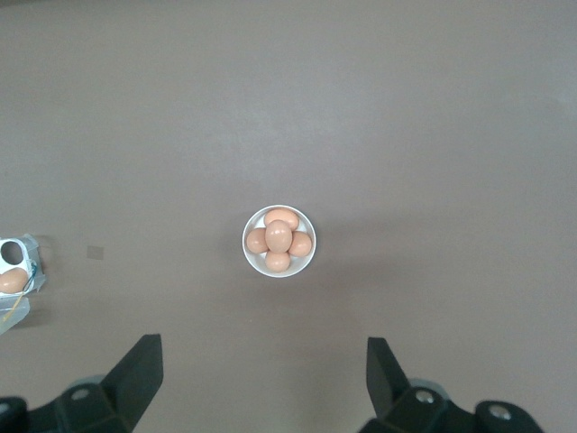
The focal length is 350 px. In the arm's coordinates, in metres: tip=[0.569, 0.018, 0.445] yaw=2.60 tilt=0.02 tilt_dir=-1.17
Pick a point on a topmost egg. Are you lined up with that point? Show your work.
Topmost egg: pixel (278, 234)
Where the gripper would land: (286, 230)
Gap right in the image ≈ -0.013 m
Gap up in the image ≈ -0.006 m
Image right, in the arm's axes = (cos(yaw), sin(yaw)) = (cos(2.60), sin(2.60)) = (-0.857, 0.516)
Image up, in the arm's axes = (-sin(yaw), cos(yaw)) = (-0.516, -0.857)
Move = gap right · image right + gap up · image up = -0.013 · (-0.857, 0.516) + (-0.006) · (-0.516, -0.857) = (0.014, -0.002) m
New position = tip + move = (0.569, 0.018) + (0.014, -0.002) = (0.583, 0.016) m
Distance to move = √(0.014² + (-0.002)²) = 0.014 m
Lined up (within 0.02 m)? 0.014 < 0.02, so yes
